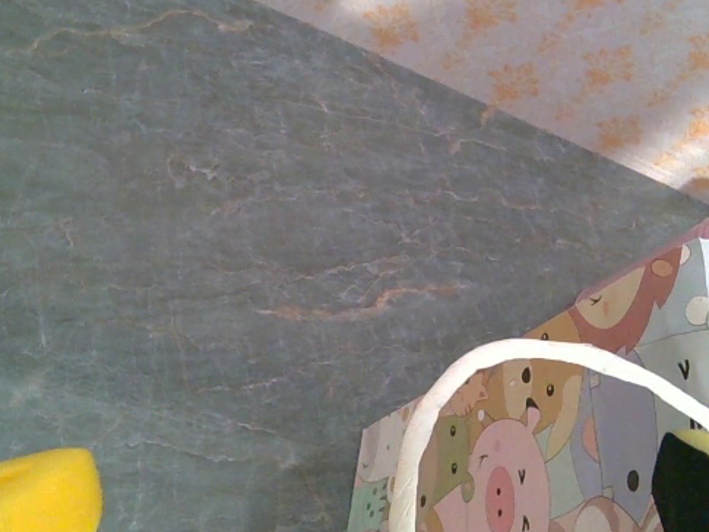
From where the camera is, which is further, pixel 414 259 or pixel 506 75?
pixel 506 75

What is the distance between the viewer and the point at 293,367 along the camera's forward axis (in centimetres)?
39.4

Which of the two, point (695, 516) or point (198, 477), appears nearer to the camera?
point (695, 516)

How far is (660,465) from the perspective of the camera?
0.093m

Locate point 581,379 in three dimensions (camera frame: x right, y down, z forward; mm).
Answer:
(81, 40, 204)

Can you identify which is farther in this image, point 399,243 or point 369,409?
point 399,243

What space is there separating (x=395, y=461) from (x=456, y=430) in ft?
0.207

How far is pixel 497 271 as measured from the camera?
0.510 meters

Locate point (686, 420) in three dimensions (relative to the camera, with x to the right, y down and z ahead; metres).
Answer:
(0.089, 0.041, 0.152)

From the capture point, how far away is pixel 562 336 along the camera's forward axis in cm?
22.1

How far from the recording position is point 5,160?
380 mm

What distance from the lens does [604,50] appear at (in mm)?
549

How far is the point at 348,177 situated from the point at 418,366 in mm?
170

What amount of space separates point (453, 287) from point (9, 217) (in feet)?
1.073

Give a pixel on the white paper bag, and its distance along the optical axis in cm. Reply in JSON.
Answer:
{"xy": [550, 481], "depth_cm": 20.5}

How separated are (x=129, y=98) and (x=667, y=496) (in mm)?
446

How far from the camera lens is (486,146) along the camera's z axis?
0.584m

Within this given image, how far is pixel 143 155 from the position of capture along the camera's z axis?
1.386 feet
